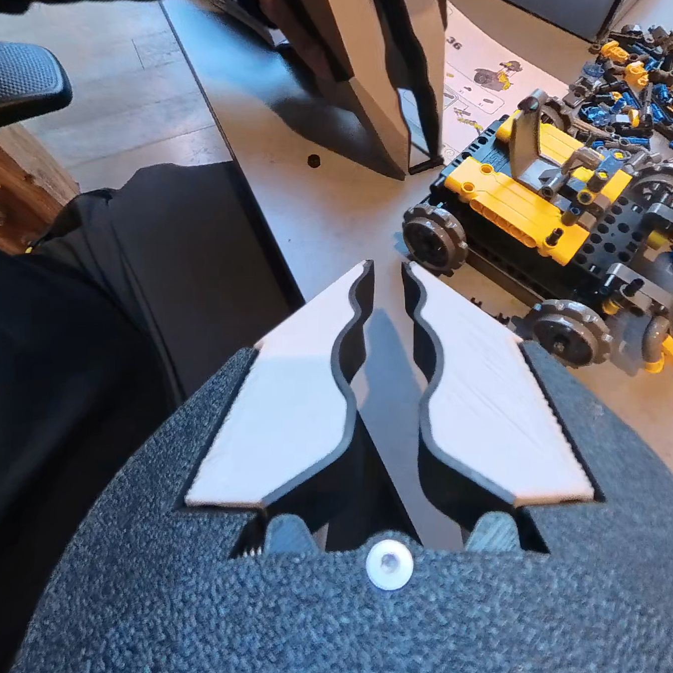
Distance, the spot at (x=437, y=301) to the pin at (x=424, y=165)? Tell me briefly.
Best guess: 16.7 cm.
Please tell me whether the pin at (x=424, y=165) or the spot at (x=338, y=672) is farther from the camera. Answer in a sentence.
It would be the pin at (x=424, y=165).
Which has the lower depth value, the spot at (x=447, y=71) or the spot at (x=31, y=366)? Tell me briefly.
Going with the spot at (x=31, y=366).
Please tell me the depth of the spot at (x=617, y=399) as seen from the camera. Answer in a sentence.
The camera is 18.5 cm from the spot at (x=617, y=399).
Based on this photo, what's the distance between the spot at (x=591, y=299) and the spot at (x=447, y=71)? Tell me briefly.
Somewhere around 20.4 cm.
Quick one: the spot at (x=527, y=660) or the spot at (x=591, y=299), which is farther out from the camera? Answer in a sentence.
I think the spot at (x=591, y=299).
